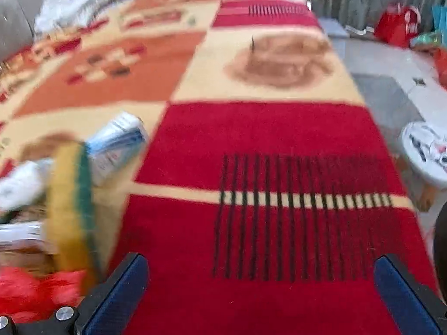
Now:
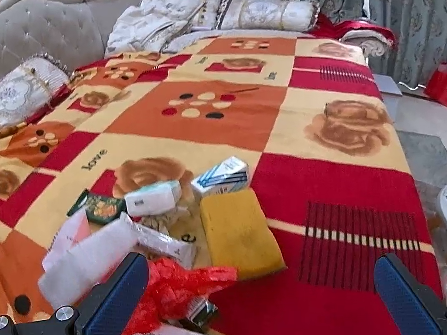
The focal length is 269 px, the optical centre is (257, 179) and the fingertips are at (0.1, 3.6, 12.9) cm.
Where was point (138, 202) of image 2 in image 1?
[7, 192]
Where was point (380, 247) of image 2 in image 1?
[333, 208]
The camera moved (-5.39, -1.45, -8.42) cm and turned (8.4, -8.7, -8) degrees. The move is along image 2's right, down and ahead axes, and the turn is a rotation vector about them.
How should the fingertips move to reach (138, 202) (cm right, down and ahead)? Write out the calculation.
In image 1: (7, 192)
Lens distortion: too large to triangulate
Depth by eye ≈ 24.9 cm
Right of the camera ≈ -11.9 cm
Down from the camera ≈ 2.2 cm
From the fingertips = (right, down, depth) − fingertips = (-11.9, 2.2, 24.9) − (0.1, 3.6, 12.9) = (-12.0, -1.4, 12.0) cm
Between the fingers? no
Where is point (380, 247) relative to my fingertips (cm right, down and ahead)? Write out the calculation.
In image 1: (333, 208)
Lens distortion: too large to triangulate
Depth by eye ≈ 26.4 cm
Right of the camera ≈ 13.4 cm
Down from the camera ≈ 7.3 cm
From the fingertips = (right, down, depth) − fingertips = (13.4, 7.3, 26.4) − (0.1, 3.6, 12.9) = (13.3, 3.7, 13.5) cm
Between the fingers? no
